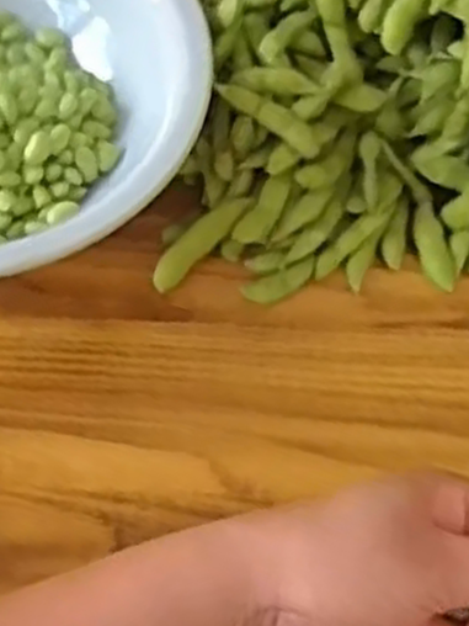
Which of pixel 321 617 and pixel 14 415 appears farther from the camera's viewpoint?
pixel 14 415

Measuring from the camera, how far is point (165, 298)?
0.46 meters

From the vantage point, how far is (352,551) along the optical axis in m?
0.33

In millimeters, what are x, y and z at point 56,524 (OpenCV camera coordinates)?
(-75, 88, 404)

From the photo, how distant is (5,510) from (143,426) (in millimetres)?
70

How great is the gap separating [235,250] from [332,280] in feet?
0.16

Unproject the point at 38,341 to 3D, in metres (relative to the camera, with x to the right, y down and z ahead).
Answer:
(-0.089, 0.013, 0.444)

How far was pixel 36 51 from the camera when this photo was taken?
50.1 cm

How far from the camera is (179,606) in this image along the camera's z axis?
323 millimetres

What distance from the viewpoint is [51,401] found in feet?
1.41

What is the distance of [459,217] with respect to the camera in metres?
0.47

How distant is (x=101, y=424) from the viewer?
429mm

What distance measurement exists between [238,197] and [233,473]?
0.13 m

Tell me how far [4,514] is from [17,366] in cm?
6.9

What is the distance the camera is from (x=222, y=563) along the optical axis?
329mm

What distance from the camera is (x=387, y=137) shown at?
479mm

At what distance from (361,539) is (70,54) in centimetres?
29.8

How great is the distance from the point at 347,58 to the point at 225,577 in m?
0.26

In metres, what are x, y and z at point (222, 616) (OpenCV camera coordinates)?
(-0.004, 0.103, 0.330)
